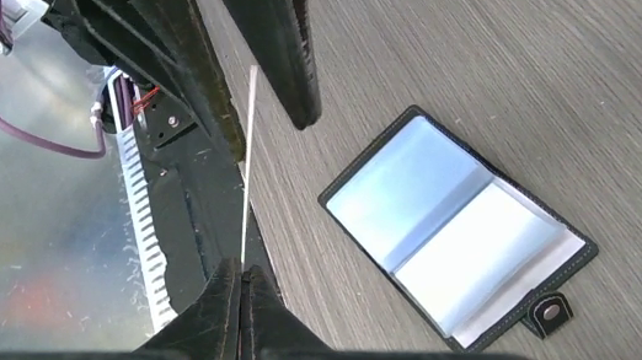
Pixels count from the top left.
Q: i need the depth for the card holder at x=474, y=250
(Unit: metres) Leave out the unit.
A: 0.308
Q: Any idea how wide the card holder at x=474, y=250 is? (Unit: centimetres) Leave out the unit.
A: 10.2
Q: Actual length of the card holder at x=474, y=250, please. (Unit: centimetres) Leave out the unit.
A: 17.4
